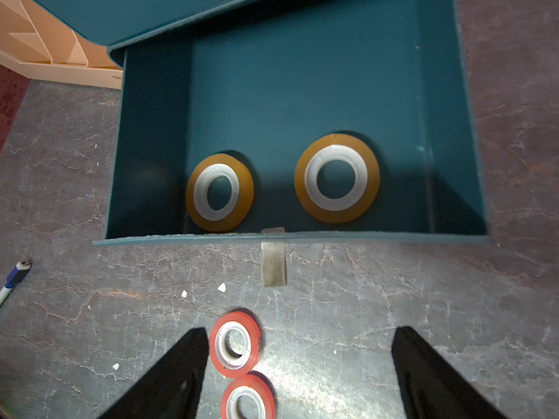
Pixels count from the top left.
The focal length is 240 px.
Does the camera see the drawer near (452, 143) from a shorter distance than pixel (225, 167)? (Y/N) Y
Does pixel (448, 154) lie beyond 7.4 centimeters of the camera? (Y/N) Y
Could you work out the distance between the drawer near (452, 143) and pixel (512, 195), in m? 0.137
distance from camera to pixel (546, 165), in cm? 17.8
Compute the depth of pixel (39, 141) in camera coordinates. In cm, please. 43.0
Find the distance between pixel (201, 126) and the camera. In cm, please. 20.1
